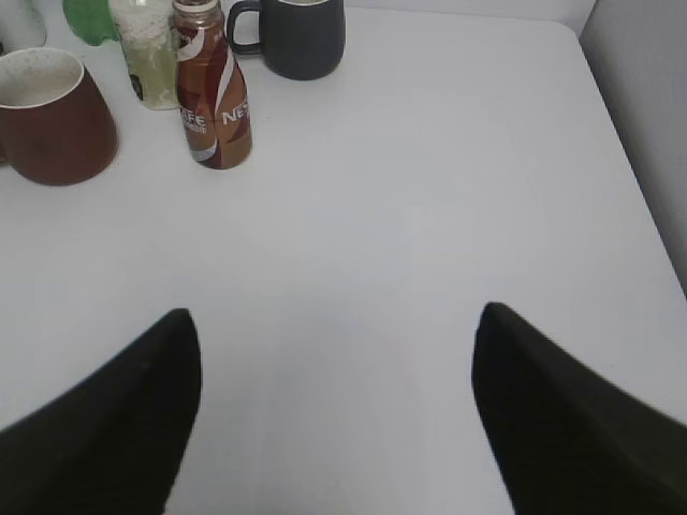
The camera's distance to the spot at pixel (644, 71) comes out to 21 in.
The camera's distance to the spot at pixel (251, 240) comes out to 17 in.
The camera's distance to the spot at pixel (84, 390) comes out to 3 in.
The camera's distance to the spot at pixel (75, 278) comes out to 15 in.
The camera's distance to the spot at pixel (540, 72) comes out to 23 in.
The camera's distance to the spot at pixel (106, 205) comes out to 17 in.
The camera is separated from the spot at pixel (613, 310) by 16 in.
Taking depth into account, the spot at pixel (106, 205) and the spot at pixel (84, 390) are 15 in apart.
